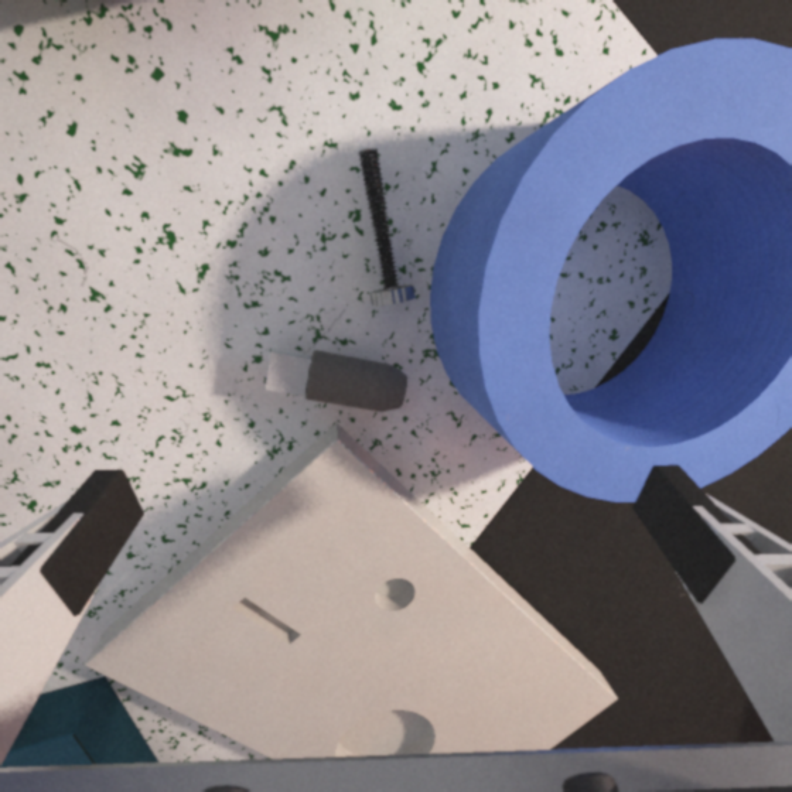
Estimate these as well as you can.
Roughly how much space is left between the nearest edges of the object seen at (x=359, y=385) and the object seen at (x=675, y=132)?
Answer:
14 millimetres
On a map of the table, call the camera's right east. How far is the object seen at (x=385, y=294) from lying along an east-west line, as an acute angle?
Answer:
80°
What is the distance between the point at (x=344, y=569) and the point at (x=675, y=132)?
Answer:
159 millimetres
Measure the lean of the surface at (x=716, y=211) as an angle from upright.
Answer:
0°
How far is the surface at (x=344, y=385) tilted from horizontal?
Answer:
2°
